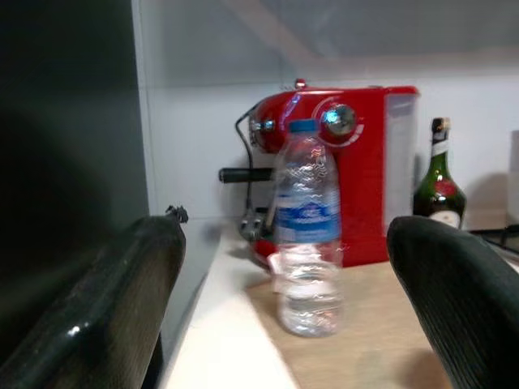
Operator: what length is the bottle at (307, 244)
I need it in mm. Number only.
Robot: 207
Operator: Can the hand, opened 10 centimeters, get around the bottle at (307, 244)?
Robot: Yes.
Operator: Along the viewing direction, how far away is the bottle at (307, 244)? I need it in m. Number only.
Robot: 0.310
